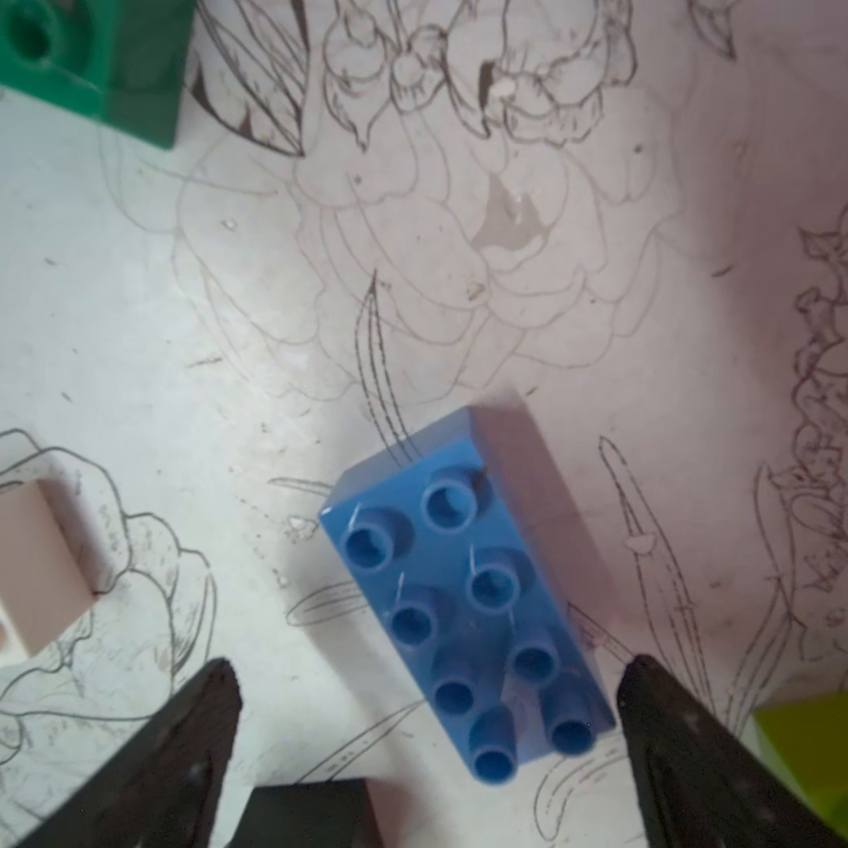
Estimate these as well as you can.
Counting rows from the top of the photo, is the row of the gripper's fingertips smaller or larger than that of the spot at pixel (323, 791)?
smaller

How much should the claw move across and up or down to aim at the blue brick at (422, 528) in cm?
0.2 cm left, 3.4 cm up

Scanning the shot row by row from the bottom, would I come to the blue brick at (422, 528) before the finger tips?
no

